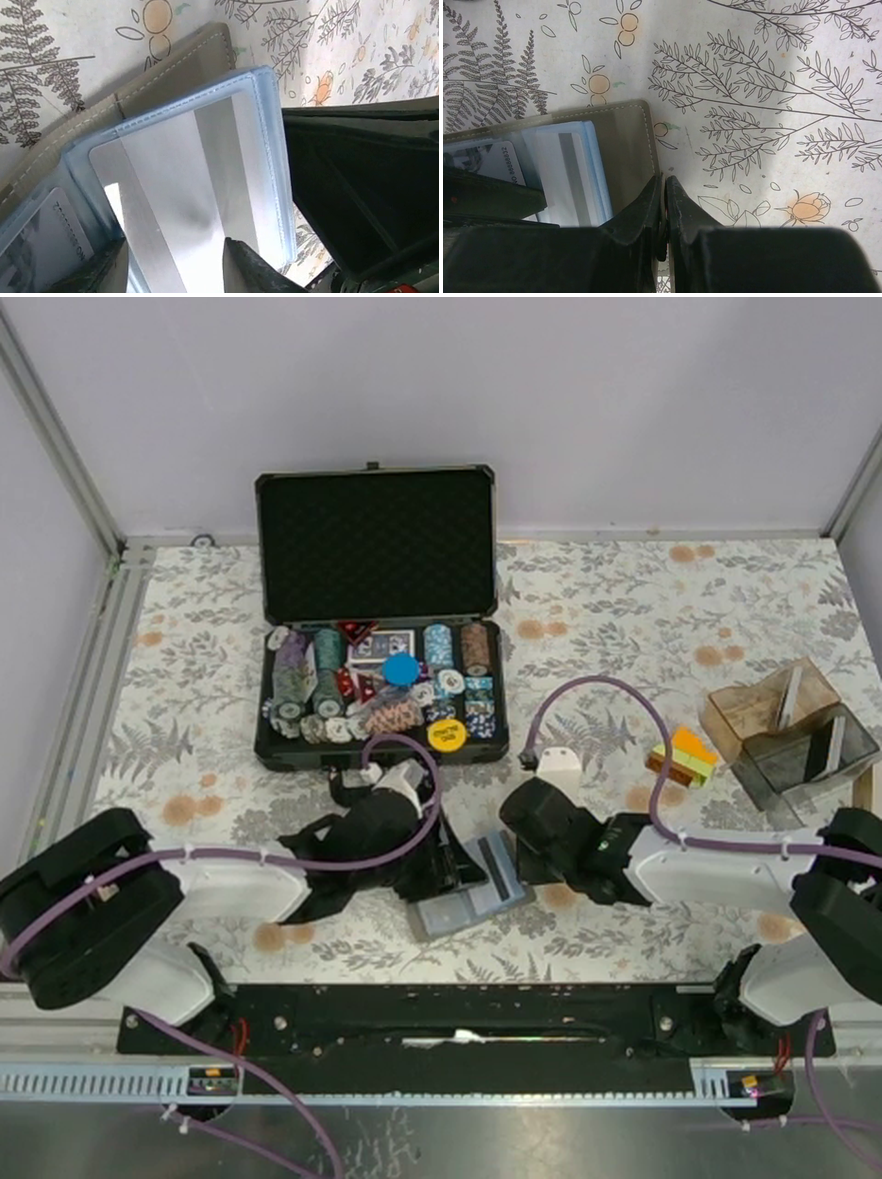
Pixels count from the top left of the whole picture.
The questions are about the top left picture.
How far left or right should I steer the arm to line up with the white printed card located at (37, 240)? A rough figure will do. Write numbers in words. Left: four centimetres.
